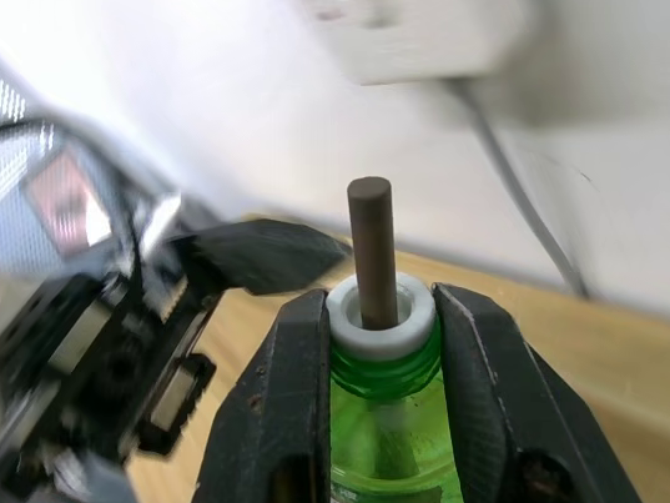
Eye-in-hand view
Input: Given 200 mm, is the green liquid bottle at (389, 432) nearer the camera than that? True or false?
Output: true
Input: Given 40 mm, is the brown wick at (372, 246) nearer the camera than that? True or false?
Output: false
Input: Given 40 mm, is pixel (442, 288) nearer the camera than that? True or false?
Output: false
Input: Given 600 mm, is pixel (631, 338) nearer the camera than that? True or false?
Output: true
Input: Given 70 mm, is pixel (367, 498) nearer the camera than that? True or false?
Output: false
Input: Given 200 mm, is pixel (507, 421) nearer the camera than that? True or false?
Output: true
